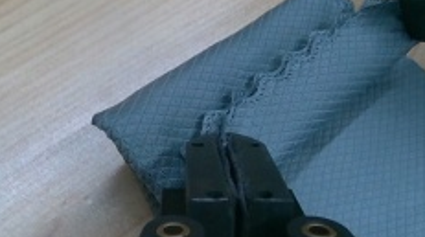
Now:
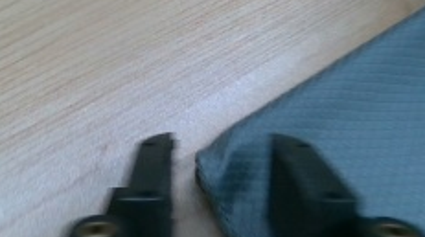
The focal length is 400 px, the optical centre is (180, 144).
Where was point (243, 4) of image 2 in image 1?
[187, 48]
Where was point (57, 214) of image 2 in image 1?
out of view
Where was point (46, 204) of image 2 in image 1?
out of view
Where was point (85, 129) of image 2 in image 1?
[45, 187]
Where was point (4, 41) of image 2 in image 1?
out of view
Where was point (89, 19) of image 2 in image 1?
[37, 71]
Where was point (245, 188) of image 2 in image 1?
moved
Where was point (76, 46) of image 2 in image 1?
[27, 101]
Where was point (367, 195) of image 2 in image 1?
hidden
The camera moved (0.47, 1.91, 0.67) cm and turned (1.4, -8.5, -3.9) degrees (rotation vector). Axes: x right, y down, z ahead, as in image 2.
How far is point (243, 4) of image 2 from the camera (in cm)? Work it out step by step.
Match in image 1: (187, 48)
Lens distortion: small
Without the rotation = (187, 48) rotated by (-1.4, 8.5, 3.9) degrees = (253, 60)
Disparity in y = 60 - 4 = 56 px
Pixels from centre = 60 - 144 = -84 px
Depth = (focal length * move down - pixels from centre * move ahead) / disparity = (400 * 1.91 - (-84) * 0.67) / 56 = (764 - (-56.28)) / 56 = 820.28 / 56 = 14.6 cm
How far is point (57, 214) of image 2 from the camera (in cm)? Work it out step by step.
Match in image 1: out of view, so can't triangulate
Depth by eye ~ 11.3 cm
